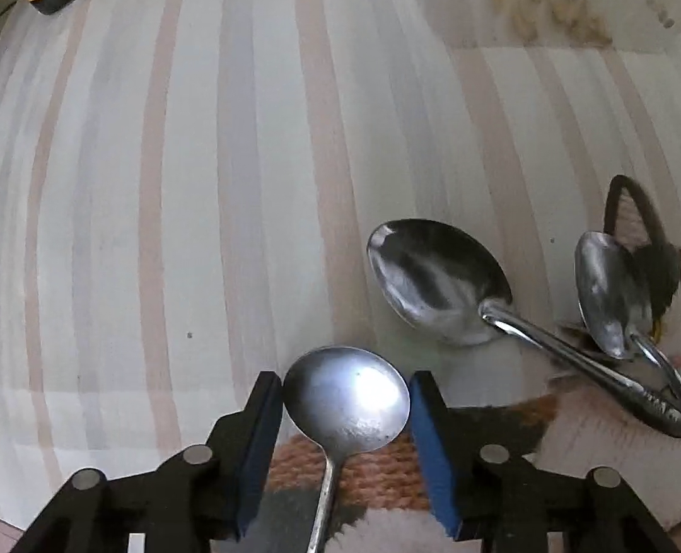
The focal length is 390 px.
Along the camera's viewing axis, the spot at pixel (618,114) is 6 in out.
The camera's distance to the spot at pixel (422,393) comes out to 4 in.
From the viewpoint of this photo, the spot at pixel (435,304) is 5 in away.
Looking through the camera, the spot at pixel (425,338) is about 6 in away.
Looking through the camera, the spot at pixel (479,118) is about 6 in away.
